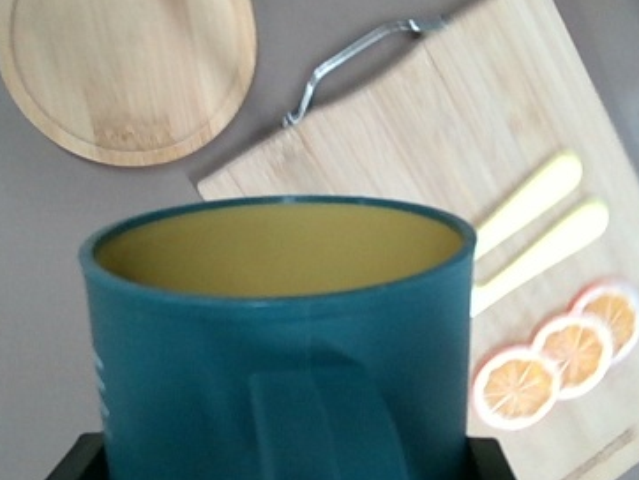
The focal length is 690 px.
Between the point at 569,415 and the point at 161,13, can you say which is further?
the point at 569,415

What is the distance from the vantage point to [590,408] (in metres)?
0.46

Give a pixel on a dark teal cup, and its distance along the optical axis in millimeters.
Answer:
(276,403), 108 millimeters

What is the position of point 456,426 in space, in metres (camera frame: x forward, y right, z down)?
(0.132, 0.026, 0.036)

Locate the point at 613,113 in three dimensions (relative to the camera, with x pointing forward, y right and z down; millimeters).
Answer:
(440, 192, -82)

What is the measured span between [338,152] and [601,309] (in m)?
0.20

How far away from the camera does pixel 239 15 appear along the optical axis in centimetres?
37.7

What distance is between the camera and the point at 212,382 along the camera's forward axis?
0.11 meters

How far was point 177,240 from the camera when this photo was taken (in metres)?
0.16

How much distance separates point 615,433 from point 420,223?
38.5cm

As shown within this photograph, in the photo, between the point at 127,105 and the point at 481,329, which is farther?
the point at 481,329

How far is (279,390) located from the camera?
108mm

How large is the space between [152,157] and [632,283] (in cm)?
31.7

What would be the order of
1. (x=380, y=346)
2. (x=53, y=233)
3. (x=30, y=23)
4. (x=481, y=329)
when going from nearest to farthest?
(x=380, y=346) → (x=30, y=23) → (x=53, y=233) → (x=481, y=329)

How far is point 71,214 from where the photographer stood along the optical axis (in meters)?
0.39

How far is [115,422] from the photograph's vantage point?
12.3cm

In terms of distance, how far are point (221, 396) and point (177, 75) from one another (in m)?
0.30

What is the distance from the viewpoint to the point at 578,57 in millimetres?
415
